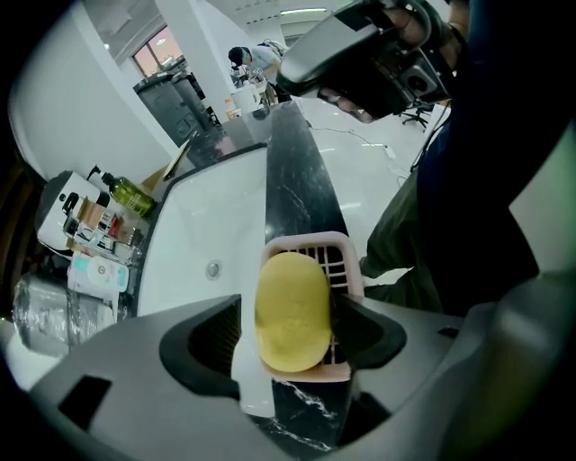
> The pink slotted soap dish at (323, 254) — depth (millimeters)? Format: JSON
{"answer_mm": 119}
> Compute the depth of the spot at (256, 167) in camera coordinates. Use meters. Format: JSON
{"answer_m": 0.296}
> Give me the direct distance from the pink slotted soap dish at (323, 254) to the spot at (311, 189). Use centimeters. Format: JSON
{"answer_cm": 8.9}
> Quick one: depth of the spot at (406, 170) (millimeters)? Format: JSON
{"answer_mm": 1075}
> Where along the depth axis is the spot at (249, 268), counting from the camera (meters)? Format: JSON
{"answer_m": 0.319}
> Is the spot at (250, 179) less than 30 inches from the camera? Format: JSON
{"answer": true}
